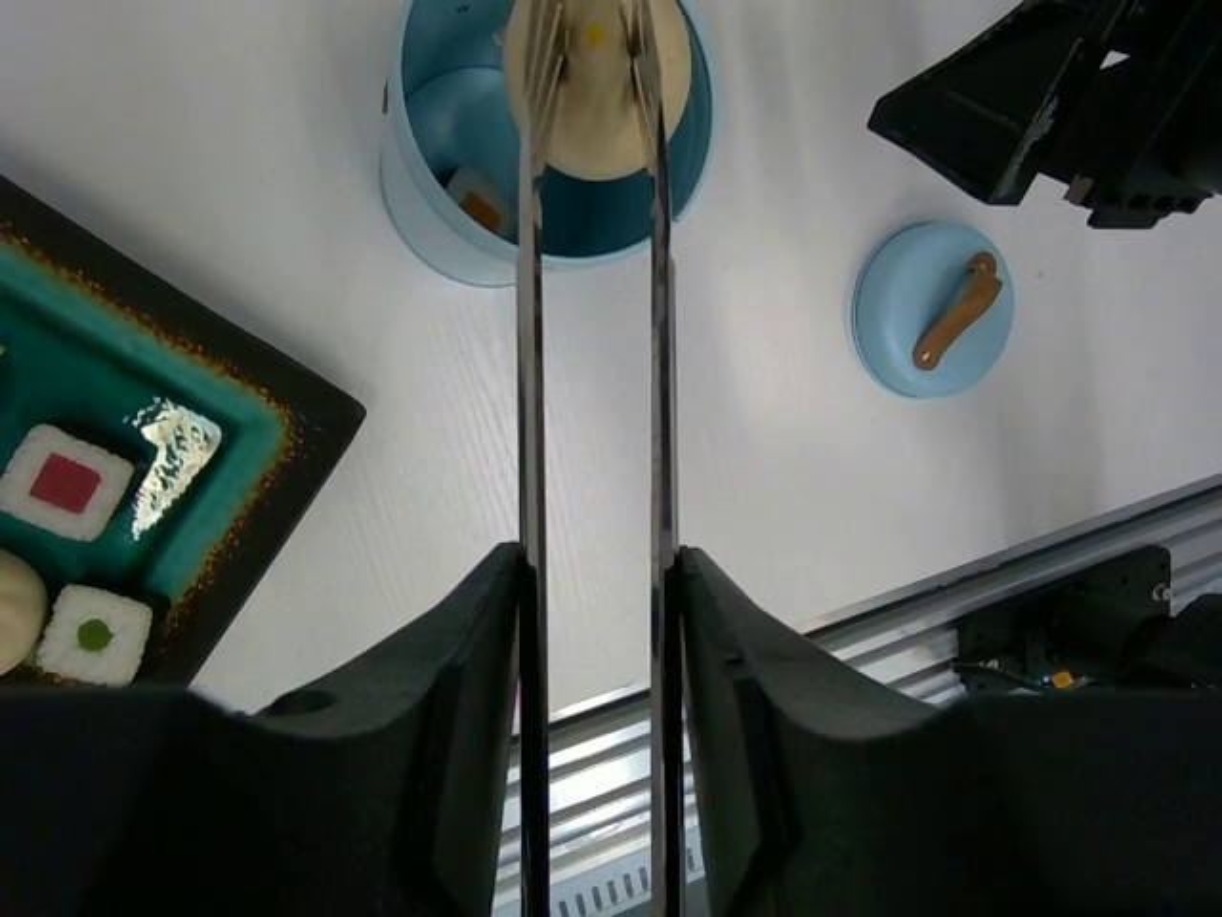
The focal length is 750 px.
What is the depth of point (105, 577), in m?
0.342
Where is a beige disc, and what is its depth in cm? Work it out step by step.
Location: (23, 593)
Edge pixels: (23, 562), (23, 660)
Size in the image = 660 - 562 = 98 px
Actual size ~ 4.2 cm
Distance from the camera = focal length * actual size / size in the image = 750 * 4.2 / 98 = 32.1 cm
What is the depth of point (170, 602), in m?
0.349
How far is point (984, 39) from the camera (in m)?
0.255
